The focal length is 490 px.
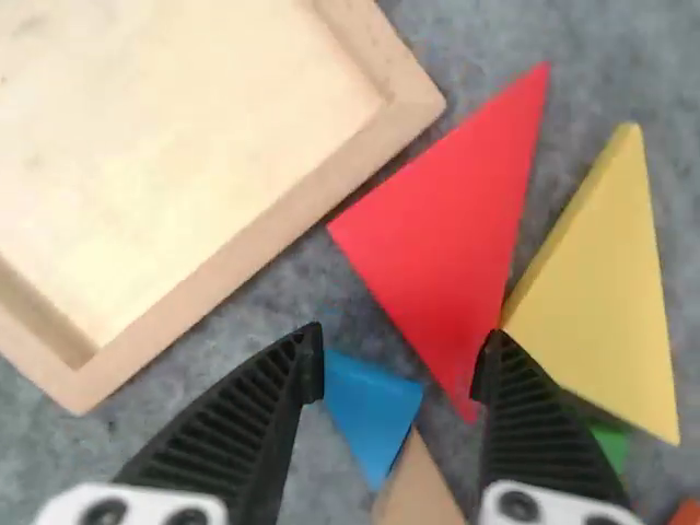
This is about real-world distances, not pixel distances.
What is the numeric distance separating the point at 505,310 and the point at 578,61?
0.07 m

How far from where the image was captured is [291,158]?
124mm

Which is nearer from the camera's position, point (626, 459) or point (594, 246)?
point (594, 246)

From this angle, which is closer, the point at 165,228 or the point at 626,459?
the point at 165,228

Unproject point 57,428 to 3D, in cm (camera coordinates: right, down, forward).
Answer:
(-8.1, 4.4, 13.3)

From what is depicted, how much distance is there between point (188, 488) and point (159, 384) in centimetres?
6.3

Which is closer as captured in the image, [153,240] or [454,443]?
[153,240]

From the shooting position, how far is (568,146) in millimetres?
134

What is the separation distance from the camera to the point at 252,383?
0.332 ft

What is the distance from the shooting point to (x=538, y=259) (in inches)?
5.35

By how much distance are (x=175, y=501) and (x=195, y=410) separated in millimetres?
22

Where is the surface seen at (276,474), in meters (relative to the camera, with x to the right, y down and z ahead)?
(-0.016, 0.040, 0.094)

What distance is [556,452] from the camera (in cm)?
8.6

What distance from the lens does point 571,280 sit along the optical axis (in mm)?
134

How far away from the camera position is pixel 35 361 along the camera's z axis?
0.12m

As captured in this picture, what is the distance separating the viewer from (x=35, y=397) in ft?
0.43

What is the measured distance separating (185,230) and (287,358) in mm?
43

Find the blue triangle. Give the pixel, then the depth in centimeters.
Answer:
(372, 410), 13.2 centimeters
